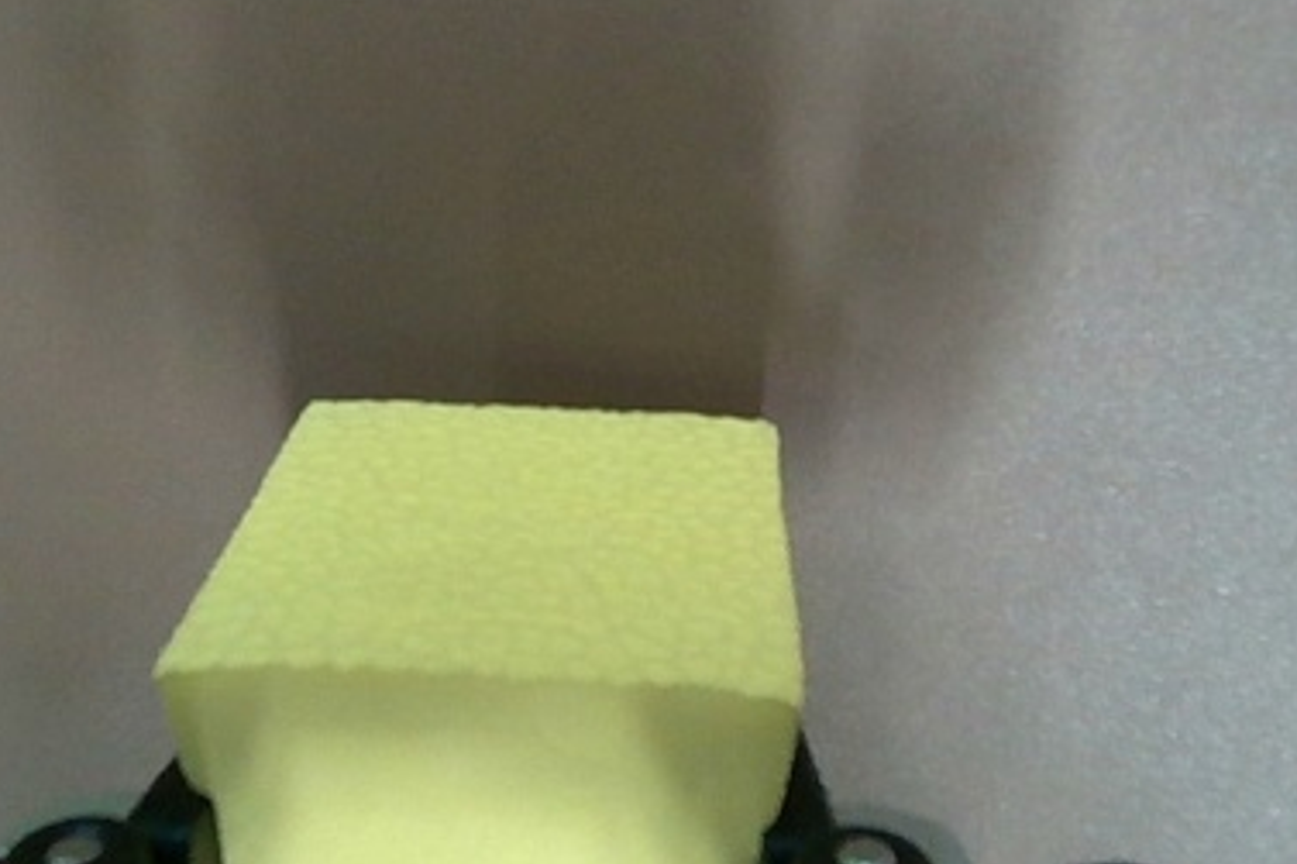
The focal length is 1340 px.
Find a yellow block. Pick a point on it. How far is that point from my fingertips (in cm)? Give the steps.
Where the fingertips would meet: at (511, 780), depth ≈ 16.4 cm
Yellow block: at (483, 666), depth ≈ 11.8 cm
Ahead = object depth - fingertip depth = 11.8 - 16.4 = -4.6 cm
Right of the fingertips ≈ 0.0 cm
Down from the fingertips ≈ -2.8 cm
Total distance = √(ahead² + right² + down²) = √((-4.6)² + 0.0² + (-2.8)²) = 5.4 cm
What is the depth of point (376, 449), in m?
0.150
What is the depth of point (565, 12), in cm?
16.8
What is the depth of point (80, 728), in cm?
21.9
